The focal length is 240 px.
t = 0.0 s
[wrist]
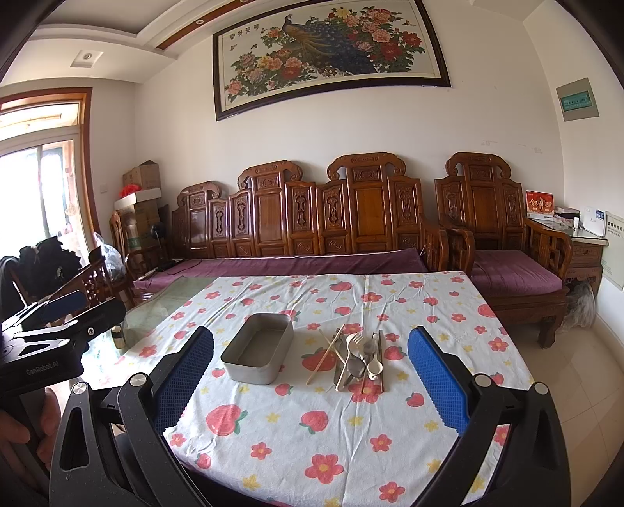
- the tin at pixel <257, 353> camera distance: 0.565 m
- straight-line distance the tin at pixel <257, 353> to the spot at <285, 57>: 1.937 m
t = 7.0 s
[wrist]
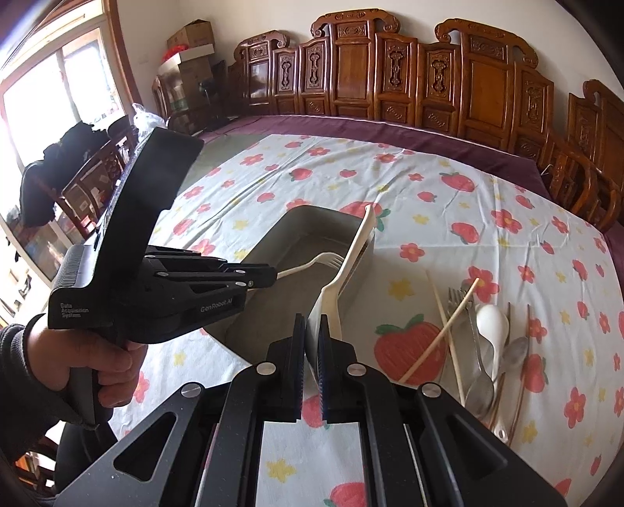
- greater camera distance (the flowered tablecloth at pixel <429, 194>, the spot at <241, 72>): The spot at <241, 72>
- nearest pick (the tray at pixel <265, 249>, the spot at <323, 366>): The spot at <323, 366>
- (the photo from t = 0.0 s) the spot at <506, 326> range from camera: 0.829 m
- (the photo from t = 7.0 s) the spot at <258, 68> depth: 1.239 m
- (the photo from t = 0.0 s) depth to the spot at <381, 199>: 1.473 m
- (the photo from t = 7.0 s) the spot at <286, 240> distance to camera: 0.331 m
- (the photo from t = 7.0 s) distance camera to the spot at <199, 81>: 1.317 m
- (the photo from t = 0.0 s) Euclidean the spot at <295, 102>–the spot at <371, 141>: 0.619 m
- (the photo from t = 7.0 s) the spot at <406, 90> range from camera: 0.886 m
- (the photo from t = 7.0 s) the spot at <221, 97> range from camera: 1.429 m
